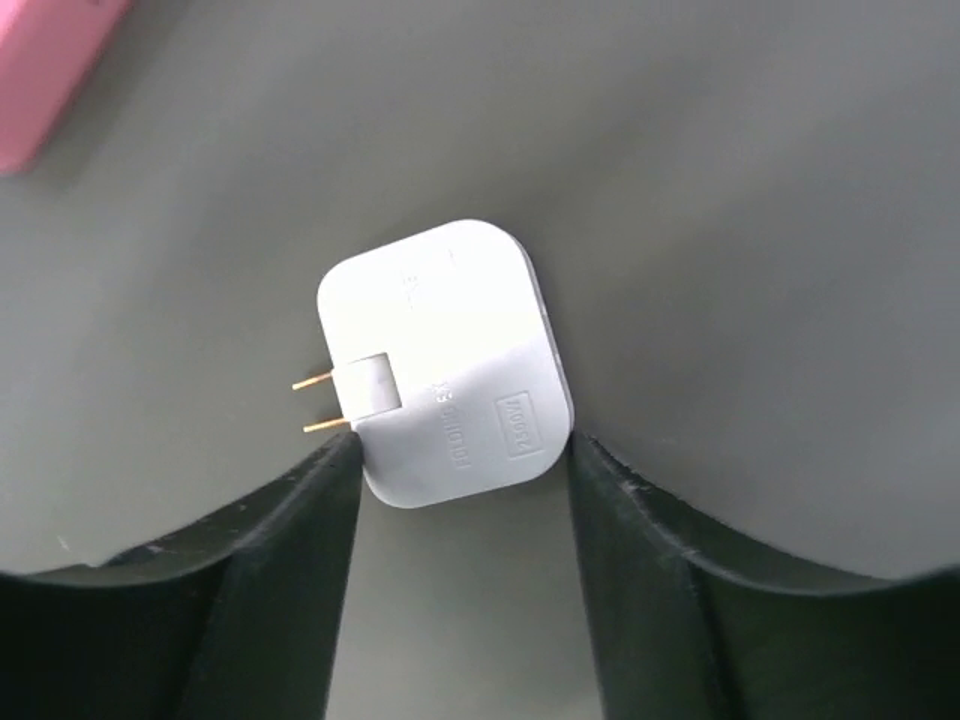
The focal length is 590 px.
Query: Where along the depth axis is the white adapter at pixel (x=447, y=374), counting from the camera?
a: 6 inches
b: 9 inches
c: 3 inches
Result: a
